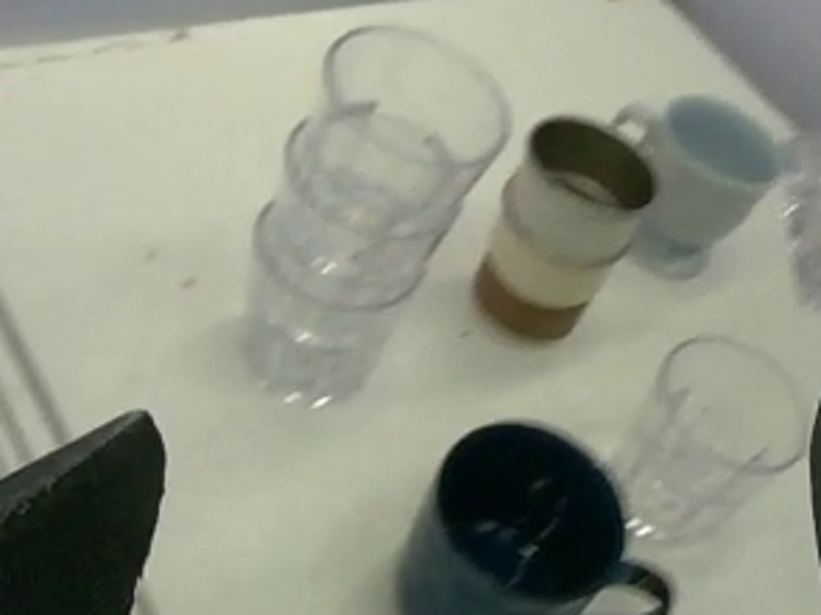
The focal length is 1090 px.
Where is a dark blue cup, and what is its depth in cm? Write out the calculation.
Pixel: (518, 538)
Opposite edges: (401, 569), (624, 518)
Apparent size = sqrt((624 - 401)^2 + (569 - 518)^2) = 229 px
Actual size ≈ 10.2 cm
Depth = focal length * actual size / apparent size = 1090 * 10.2 / 229 = 48.6 cm
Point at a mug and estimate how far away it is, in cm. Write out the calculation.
Pixel: (716, 160)
Opposite edges: (691, 95), (713, 244)
Apparent size = sqrt((713 - 691)^2 + (244 - 95)^2) = 151 px
Actual size ≈ 9.7 cm
Depth = focal length * actual size / apparent size = 1090 * 9.7 / 151 = 70.0 cm
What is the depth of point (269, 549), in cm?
50.7
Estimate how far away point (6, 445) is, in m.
0.49
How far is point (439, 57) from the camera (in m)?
0.48
